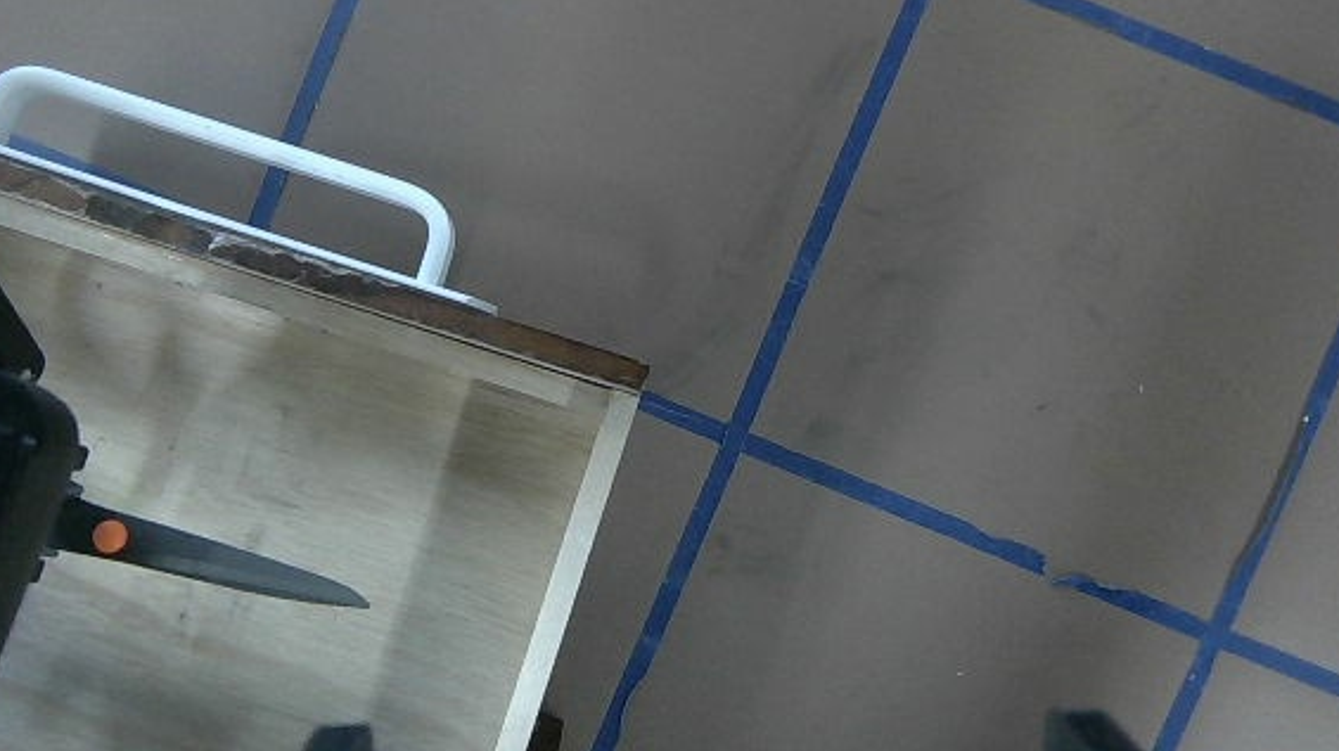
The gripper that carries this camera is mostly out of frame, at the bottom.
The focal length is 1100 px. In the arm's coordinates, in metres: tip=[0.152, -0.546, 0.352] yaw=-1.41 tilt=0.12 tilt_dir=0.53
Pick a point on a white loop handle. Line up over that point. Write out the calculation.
White loop handle: at (13, 88)
Going straight down, the gripper lands at: (684, 475)
Gap right in the picture: about -0.225 m
Gap up in the picture: about 0.151 m
Picture right, in the arm's axes = (cos(yaw), sin(yaw)) = (cos(-1.41), sin(-1.41)) = (0.160, -0.987)
Picture up, in the arm's axes = (-sin(yaw), cos(yaw)) = (0.987, 0.160)
Move = gap right * picture right + gap up * picture up = -0.225 * (0.160, -0.987) + 0.151 * (0.987, 0.160) = (0.113, 0.246) m
Target = tip + move = (0.152, -0.546) + (0.113, 0.246) = (0.265, -0.300) m
Distance to move = sqrt(0.113^2 + 0.246^2) = 0.271 m
Lined up before moving (within 0.02 m)? 0.271 >= 0.02, so no
